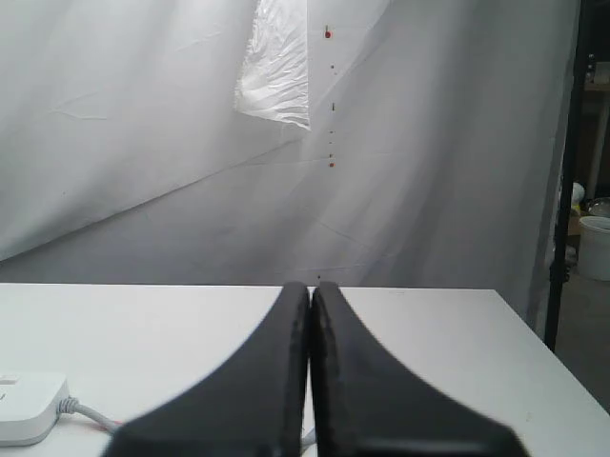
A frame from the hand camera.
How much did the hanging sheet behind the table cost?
I can't tell its cost from a photo.
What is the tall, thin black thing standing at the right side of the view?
It is an upright black pole.
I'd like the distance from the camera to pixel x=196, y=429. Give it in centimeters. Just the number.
5.4
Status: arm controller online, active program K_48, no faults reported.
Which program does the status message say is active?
Program K_48
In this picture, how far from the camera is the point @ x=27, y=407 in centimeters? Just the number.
39.4
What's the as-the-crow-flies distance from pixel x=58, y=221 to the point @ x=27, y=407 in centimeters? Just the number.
56.9
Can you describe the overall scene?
A mostly bare white tabletop stands in front of a grey-white sheet hung like a curtain. Dark gripper fingers reach in from the bottom of the view, and a white device with a grey cable sits at the left. Past a black upright pole on the right, part of a cluttered background can be seen.
